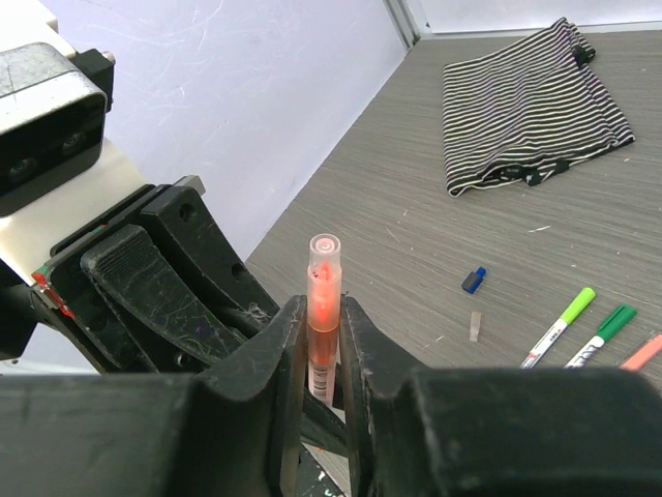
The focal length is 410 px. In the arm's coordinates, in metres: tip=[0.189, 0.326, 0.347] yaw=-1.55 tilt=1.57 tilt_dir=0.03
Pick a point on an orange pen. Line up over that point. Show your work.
Orange pen: pixel (325, 271)
Where the gripper would land: (510, 471)
Offset right in the picture ≈ 0.021 m, after correcting for the viewing angle (in raw pixels, the point is left of the landing spot)
Offset up in the picture ≈ -0.013 m, after correcting for the viewing angle (in raw pixels, the point is above the landing spot)
Picture right, in the arm's axes = (cos(yaw), sin(yaw)) = (cos(-1.55), sin(-1.55)) = (0.021, -1.000)
Picture up, in the arm's axes = (-sin(yaw), cos(yaw)) = (1.000, 0.021)
Move = offset right * picture right + offset up * picture up = 0.021 * (0.021, -1.000) + (-0.013) * (1.000, 0.021) = (-0.013, -0.021) m
Target = tip + move = (0.189, 0.326) + (-0.013, -0.021) = (0.176, 0.305) m
Distance to move = sqrt((-0.013)^2 + (-0.021)^2) = 0.025 m
Lined up to begin with (within 0.02 m)? 0.025 >= 0.02, so no
